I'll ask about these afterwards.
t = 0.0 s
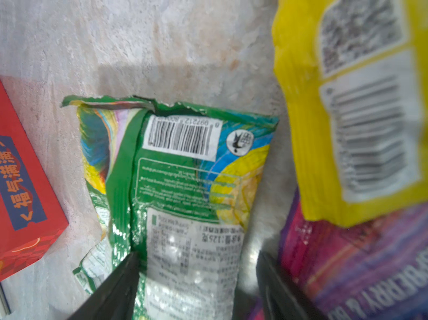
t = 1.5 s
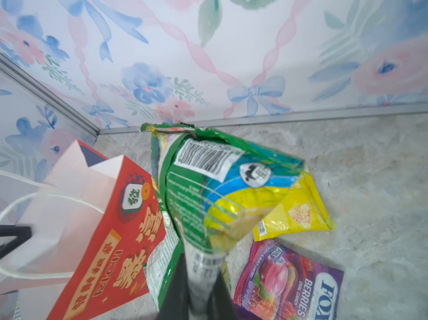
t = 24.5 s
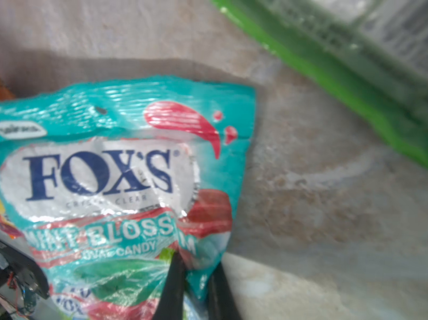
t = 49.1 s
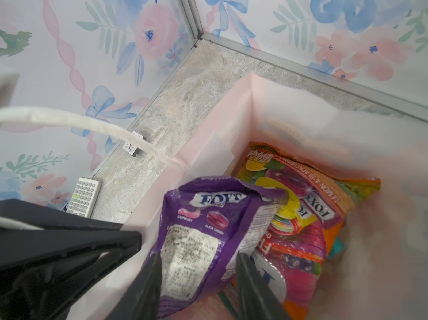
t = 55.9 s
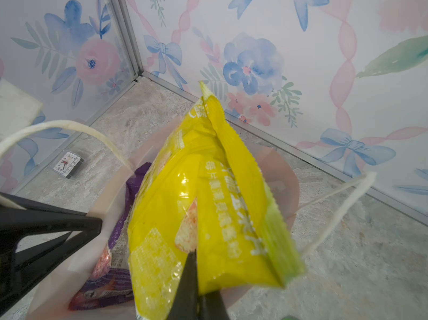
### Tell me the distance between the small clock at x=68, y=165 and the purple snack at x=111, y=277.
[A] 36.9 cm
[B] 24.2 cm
[A]

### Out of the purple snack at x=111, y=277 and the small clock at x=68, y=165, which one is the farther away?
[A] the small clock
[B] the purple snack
[A]

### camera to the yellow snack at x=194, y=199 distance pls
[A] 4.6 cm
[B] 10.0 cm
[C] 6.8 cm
[B]

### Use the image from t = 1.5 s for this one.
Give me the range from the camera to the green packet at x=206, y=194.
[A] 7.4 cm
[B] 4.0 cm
[A]

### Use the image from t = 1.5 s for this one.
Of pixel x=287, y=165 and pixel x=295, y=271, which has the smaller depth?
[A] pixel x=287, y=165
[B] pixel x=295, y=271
[A]

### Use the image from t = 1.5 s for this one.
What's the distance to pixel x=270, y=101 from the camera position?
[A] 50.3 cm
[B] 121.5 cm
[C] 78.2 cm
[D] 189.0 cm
[A]

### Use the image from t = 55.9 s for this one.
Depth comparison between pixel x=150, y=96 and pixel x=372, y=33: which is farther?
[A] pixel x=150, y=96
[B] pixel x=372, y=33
[A]

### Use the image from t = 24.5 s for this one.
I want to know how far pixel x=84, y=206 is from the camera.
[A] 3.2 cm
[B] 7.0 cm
[B]

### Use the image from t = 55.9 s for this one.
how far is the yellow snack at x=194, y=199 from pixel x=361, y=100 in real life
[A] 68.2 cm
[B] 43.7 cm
[B]

